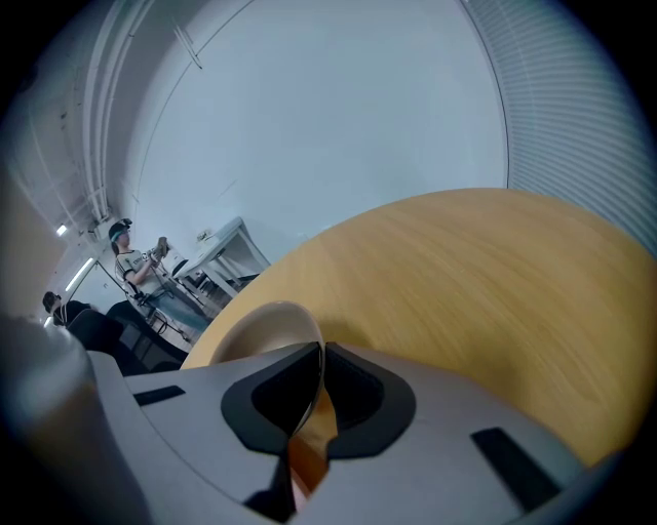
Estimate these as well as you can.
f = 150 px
> farther from camera: the point at column 379, row 311 or the point at column 223, row 301?
The point at column 223, row 301.
> Measure how far the point at column 378, row 294 and the point at column 223, row 301 are from each other. (Unit: cm) Don't use digits.
Two hundred thirty-two centimetres.
> Ranking the point at column 461, row 234 and the point at column 393, row 147 by distance from the camera, which comes out farther?
The point at column 393, row 147.
